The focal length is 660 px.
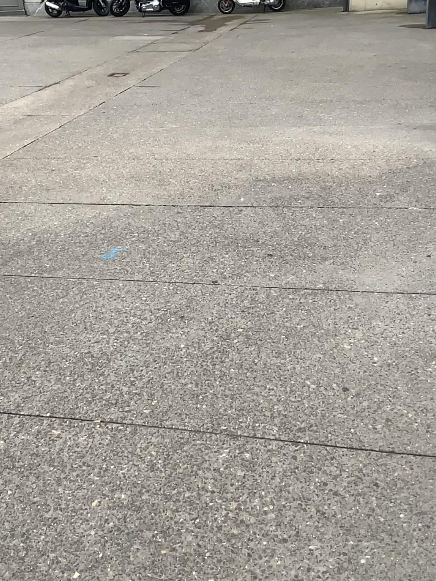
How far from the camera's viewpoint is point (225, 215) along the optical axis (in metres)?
4.22

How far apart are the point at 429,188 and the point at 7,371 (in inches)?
117

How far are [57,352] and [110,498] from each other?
94 cm

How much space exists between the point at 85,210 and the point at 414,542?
3.23 meters

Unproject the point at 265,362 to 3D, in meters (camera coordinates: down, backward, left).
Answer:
(0.29, -2.73, -0.19)

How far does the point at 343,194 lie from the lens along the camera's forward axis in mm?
4402

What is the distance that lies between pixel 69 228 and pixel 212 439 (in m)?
2.29

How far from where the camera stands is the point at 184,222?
13.7ft

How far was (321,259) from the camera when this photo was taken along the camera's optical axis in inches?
140

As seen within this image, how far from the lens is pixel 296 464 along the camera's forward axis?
2.20 metres

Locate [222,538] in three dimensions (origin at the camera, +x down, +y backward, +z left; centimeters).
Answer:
(71, -195, -1)

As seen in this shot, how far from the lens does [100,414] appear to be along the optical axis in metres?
2.49

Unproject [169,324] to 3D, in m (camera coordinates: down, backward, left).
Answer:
(0.16, -3.04, 0.22)

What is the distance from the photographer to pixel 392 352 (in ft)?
8.92

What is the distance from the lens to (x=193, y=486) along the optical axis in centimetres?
214

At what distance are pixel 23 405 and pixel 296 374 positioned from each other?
42.0 inches

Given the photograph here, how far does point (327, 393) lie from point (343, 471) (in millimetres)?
409

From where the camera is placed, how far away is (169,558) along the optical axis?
6.25 feet
